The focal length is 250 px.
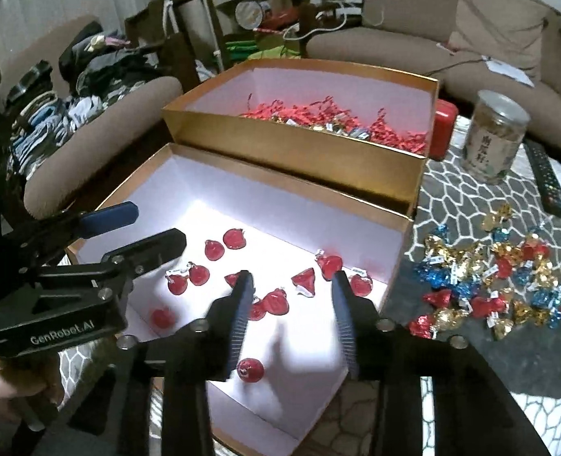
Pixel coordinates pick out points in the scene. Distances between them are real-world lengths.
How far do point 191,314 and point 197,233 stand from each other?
0.096 meters

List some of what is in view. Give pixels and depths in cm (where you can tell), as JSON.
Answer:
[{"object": "deeper gold box", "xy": [293, 148], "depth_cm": 16.1}, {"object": "clear jar", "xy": [495, 136]}, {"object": "red tin", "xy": [444, 131], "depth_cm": 25.9}, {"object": "remote", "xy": [548, 180]}, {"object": "white floor", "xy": [269, 255], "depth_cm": 24.7}]

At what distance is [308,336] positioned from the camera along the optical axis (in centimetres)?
19.3

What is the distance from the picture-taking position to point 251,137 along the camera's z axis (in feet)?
0.574

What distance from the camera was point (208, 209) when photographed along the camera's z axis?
0.299 metres

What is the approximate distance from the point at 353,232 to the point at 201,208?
0.645 feet

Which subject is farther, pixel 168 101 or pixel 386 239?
pixel 168 101

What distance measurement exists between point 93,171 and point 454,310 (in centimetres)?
90.7

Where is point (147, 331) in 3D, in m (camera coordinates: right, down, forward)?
(-0.133, 0.104, 0.211)

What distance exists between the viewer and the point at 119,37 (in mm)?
647

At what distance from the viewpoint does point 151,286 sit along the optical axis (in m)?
0.243

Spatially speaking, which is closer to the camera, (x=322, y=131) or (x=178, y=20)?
(x=322, y=131)

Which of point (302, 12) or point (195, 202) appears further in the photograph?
point (302, 12)

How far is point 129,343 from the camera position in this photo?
0.226 ft

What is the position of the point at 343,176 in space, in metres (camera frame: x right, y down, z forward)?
(0.040, -0.033, 0.156)

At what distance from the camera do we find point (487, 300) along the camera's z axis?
165 mm

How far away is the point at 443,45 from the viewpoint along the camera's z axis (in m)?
0.756

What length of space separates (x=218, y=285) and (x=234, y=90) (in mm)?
236
